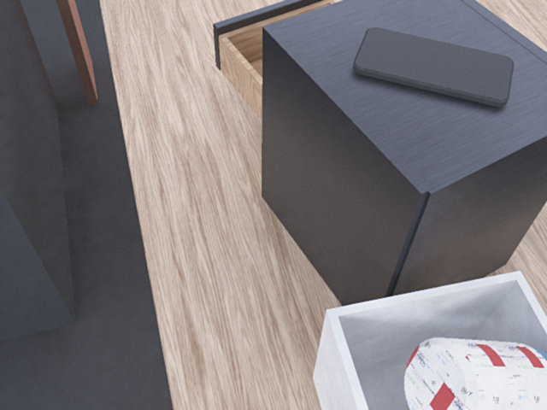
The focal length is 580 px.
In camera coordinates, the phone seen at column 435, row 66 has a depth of 57 cm.
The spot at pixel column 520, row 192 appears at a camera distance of 60 cm.
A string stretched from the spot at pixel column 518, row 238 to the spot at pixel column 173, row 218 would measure 45 cm.
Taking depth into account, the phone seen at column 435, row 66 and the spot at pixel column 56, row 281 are 101 cm apart.
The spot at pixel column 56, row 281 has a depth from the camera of 129 cm.
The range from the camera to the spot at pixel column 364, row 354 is 63 cm.
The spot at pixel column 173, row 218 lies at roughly 81 cm from the camera.
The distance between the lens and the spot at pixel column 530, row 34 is 109 cm.
